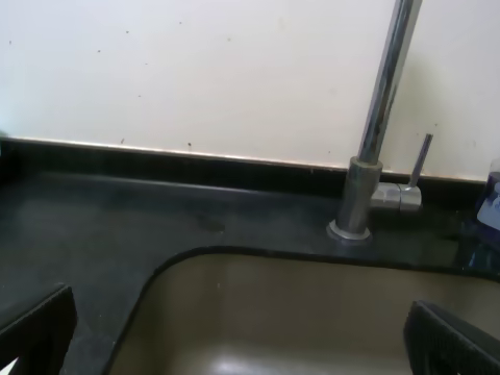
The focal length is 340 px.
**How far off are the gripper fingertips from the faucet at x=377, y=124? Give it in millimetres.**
Around 324 mm.

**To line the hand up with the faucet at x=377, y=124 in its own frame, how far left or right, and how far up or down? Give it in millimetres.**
142 mm to the right / 34 mm down.

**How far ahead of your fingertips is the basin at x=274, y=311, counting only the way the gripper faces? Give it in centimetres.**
Around 22.4 cm.

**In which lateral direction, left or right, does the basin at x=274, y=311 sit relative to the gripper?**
Right.

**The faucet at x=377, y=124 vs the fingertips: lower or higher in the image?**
Higher.

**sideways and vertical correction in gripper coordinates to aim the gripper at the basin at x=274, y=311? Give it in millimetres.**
37 mm to the right / 248 mm down.

